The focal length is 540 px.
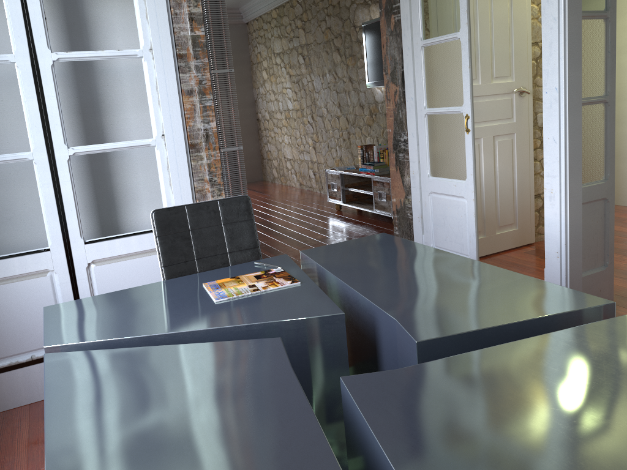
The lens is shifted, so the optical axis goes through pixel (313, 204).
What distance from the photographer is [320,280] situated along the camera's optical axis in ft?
7.00

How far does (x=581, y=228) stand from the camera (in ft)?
9.06

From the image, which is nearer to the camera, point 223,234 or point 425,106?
point 223,234

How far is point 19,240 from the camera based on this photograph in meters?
2.80

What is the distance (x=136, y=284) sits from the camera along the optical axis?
2752 millimetres

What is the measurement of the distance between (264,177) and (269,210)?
3037 millimetres

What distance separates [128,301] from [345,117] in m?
5.36

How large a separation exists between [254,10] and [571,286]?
24.4 feet

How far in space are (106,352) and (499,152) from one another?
340 centimetres

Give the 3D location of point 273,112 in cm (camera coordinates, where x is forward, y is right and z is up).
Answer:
(908, -67, 155)

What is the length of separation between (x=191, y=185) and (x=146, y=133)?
0.47m

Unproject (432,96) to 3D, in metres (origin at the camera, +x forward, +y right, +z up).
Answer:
(3.48, 0.76, 0.70)

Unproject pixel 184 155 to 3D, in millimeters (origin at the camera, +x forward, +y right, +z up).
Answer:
(2756, -655, 252)

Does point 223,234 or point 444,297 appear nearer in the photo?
point 444,297

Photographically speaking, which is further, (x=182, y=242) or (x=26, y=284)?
(x=26, y=284)

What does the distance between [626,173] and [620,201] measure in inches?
11.7

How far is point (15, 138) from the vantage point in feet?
8.96

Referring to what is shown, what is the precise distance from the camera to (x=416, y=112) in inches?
143

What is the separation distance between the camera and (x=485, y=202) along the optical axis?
4125 millimetres

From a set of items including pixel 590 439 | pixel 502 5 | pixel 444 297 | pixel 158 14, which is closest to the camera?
pixel 590 439

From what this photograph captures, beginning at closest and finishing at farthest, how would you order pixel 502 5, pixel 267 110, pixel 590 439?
pixel 590 439 → pixel 502 5 → pixel 267 110

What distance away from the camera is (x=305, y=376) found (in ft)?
5.37

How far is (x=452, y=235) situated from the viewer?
3517 mm
